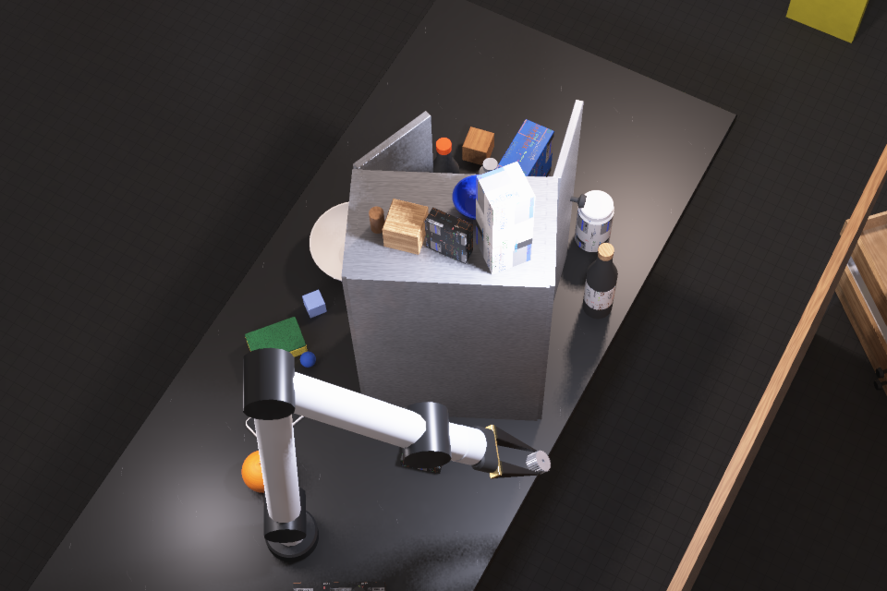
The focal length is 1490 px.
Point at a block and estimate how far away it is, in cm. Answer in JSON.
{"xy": [405, 226], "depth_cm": 239.7}
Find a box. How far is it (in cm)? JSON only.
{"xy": [504, 217], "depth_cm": 227.3}
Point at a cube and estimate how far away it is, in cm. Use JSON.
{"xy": [314, 304], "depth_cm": 298.9}
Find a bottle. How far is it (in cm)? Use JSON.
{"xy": [601, 283], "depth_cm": 287.5}
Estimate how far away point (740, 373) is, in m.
3.78
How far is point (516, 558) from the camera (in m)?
3.57
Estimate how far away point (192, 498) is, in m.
2.84
